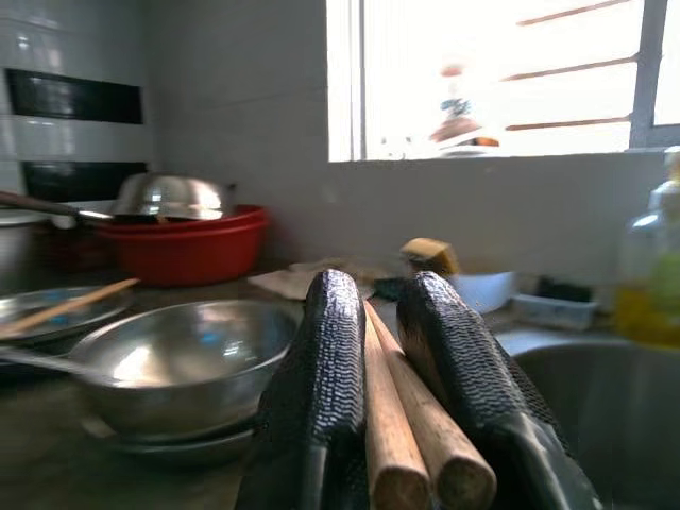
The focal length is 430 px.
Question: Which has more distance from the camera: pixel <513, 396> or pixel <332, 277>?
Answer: pixel <332, 277>

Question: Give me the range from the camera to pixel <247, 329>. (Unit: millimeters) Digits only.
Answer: 334

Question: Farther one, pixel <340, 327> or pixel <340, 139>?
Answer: pixel <340, 139>

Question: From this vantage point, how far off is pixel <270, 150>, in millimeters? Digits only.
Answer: 866

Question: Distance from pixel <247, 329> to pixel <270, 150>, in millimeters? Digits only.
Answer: 598

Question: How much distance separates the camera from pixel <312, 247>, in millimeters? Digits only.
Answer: 826

